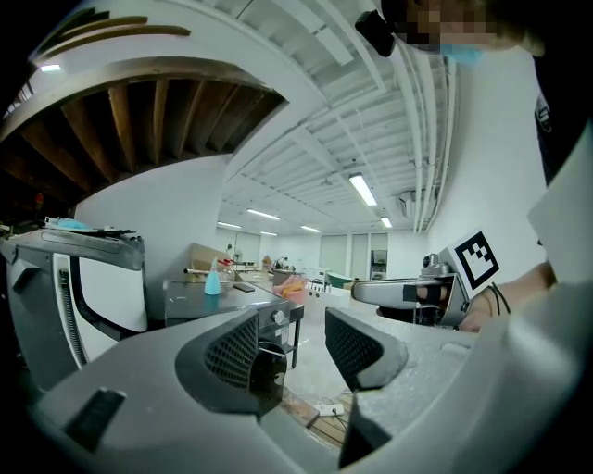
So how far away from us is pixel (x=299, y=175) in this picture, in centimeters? 267.9 cm
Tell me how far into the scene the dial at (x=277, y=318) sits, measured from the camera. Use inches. 25.6 in
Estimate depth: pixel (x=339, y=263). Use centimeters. 567.3 cm
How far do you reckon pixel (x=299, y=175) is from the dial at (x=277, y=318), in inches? 104.1 in
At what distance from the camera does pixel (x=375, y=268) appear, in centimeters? 513.1 cm
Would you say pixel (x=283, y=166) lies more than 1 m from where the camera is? yes
